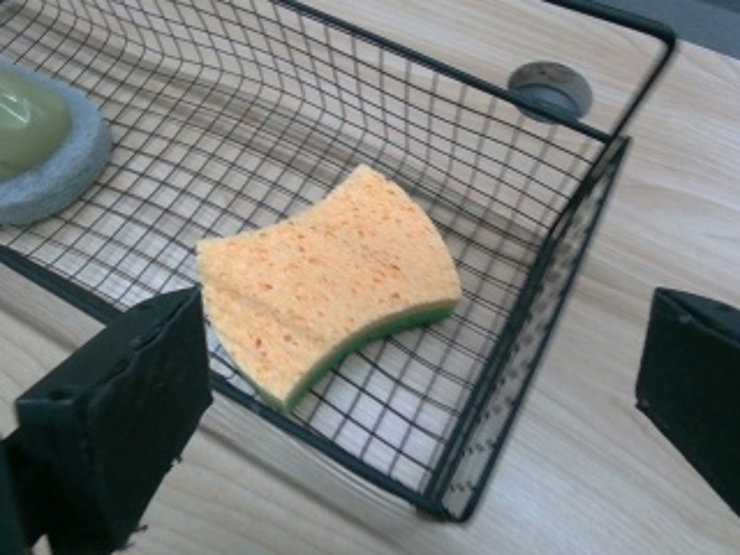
depth from camera for pixel [438, 496]
In millimeters, please.

Close to 193 millimeters.

Which of the two, the green underside near [375, 331] or the round grey grommet near [549, 89], is further from the camera?

The round grey grommet is the farther one.

Say whether pixel [385, 197] is located less than 100 millimeters from the camera that shot this.

No.

distance camera pixel [607, 449]
In millimeters, please.

Somewhere near 201 millimeters.

How far into the scene is pixel [505, 183], counting from the camera? In millimeters, please.

I'd say 255 millimeters.

